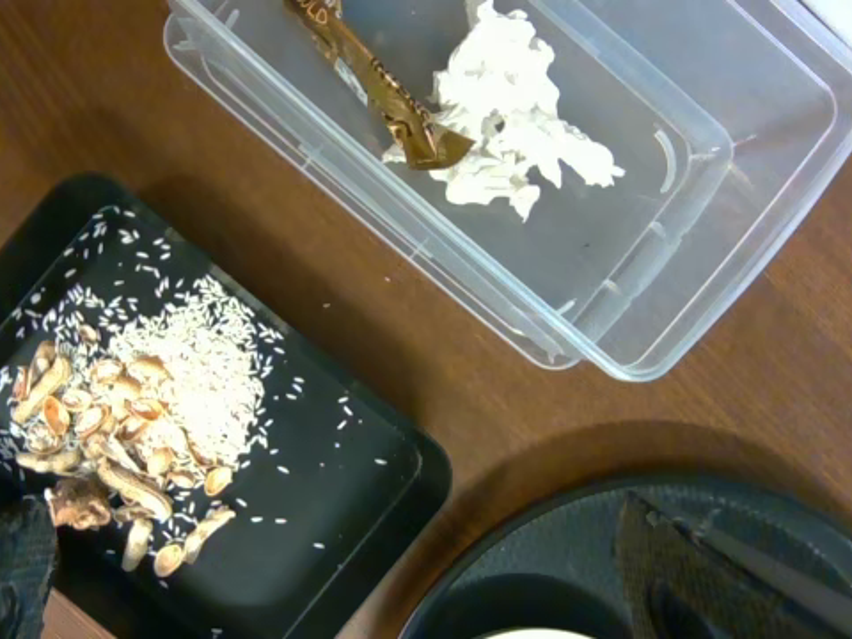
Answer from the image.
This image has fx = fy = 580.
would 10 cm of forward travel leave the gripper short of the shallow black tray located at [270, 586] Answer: yes
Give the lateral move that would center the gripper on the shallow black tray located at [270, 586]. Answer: left by 42 mm
